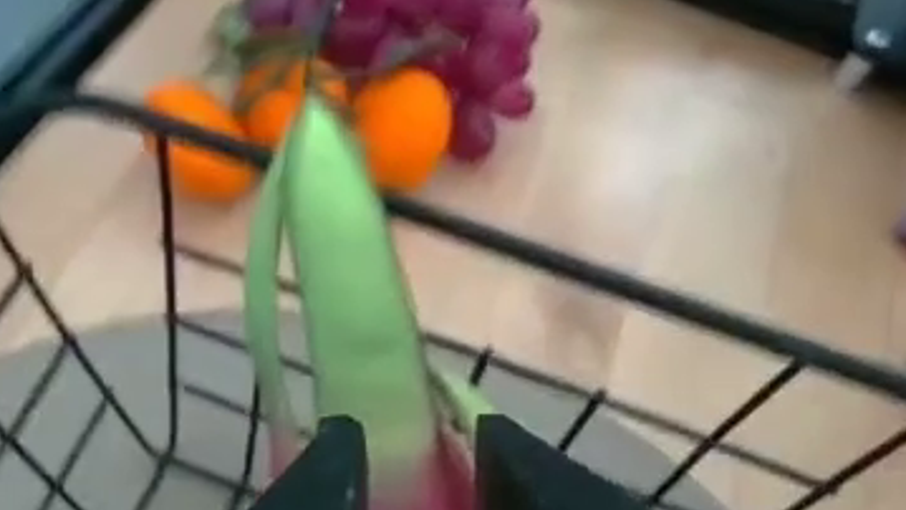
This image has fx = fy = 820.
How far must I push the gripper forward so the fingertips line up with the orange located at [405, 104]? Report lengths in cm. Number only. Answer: 20.4
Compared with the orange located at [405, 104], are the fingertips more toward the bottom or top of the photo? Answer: bottom
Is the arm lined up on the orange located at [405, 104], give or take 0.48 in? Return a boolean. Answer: false
